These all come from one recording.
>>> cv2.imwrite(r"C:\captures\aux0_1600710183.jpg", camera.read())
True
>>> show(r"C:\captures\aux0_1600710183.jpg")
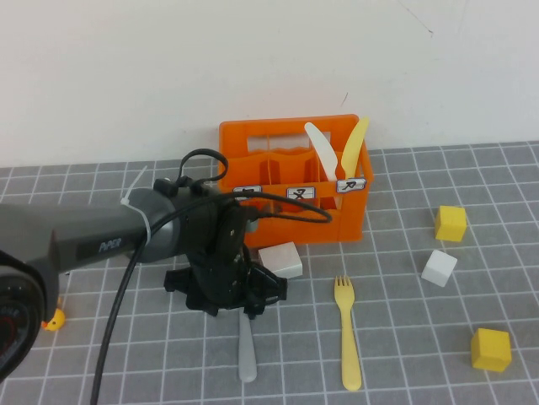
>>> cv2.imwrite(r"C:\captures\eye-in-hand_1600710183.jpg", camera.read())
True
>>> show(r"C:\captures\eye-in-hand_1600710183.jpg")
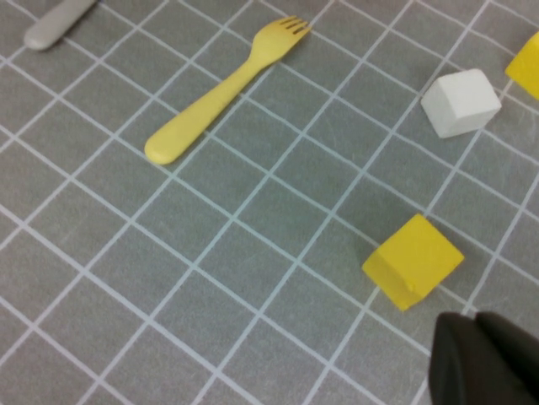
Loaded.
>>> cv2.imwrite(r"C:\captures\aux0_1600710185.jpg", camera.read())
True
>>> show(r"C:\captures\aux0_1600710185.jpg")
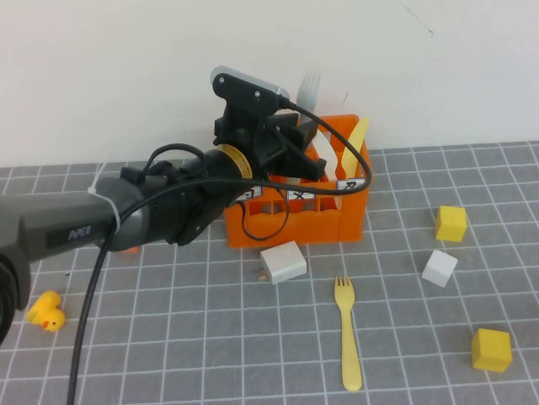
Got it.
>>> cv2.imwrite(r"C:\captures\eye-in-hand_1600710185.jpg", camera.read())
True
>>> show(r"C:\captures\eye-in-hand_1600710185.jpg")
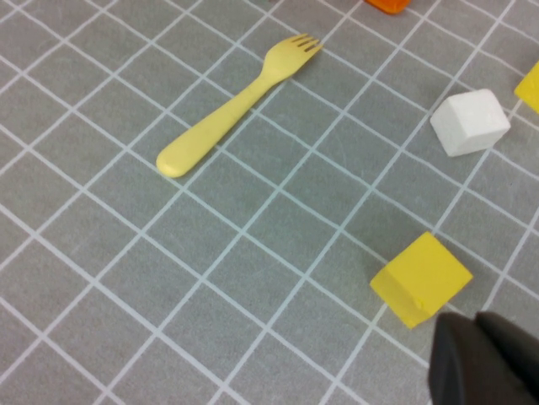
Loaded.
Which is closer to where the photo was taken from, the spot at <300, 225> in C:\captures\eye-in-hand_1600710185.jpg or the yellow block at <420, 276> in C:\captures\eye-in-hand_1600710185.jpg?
the yellow block at <420, 276> in C:\captures\eye-in-hand_1600710185.jpg
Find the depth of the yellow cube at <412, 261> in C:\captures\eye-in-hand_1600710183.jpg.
30cm
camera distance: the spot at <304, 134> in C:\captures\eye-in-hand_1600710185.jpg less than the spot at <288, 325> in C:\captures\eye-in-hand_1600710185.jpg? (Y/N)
N
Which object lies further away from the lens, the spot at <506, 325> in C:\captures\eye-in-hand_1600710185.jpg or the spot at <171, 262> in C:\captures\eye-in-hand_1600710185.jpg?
the spot at <171, 262> in C:\captures\eye-in-hand_1600710185.jpg
